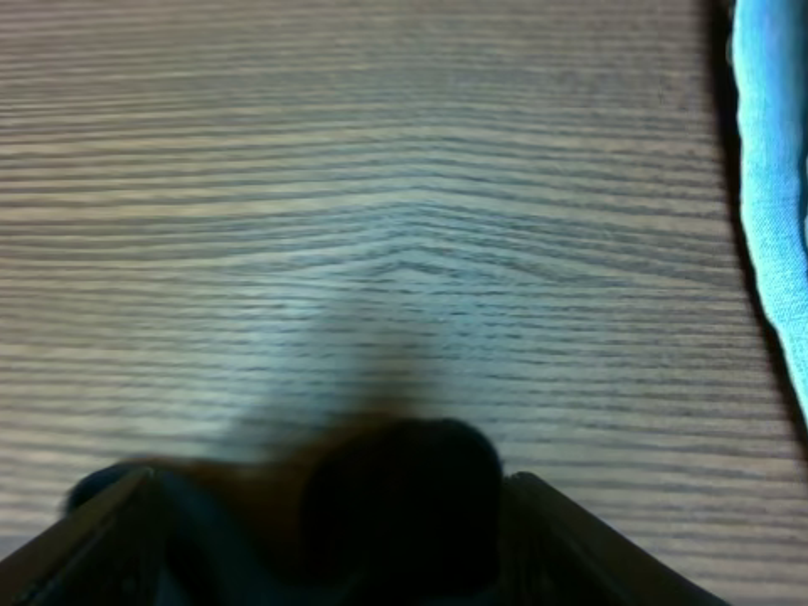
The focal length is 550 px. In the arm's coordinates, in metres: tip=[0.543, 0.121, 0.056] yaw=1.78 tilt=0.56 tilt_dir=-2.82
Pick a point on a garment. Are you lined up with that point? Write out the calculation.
Garment: at (803, 39)
Spot straight below the gripper: (344, 451)
Gap right in the picture ≈ 0.117 m
Gap up in the picture ≈ 0.106 m
Picture right, in the arm's axes = (cos(yaw), sin(yaw)) = (cos(1.78), sin(1.78)) = (-0.208, 0.978)
Picture up, in the arm's axes = (-sin(yaw), cos(yaw)) = (-0.978, -0.208)
Move = gap right * picture right + gap up * picture up = 0.117 * (-0.208, 0.978) + 0.106 * (-0.978, -0.208) = (-0.128, 0.092) m
New position = tip + move = (0.543, 0.121) + (-0.128, 0.092) = (0.415, 0.213) m
Distance to move = sqrt((-0.128)^2 + 0.092^2) = 0.158 m
Lined up (within 0.02 m)? 0.158 >= 0.02, so no
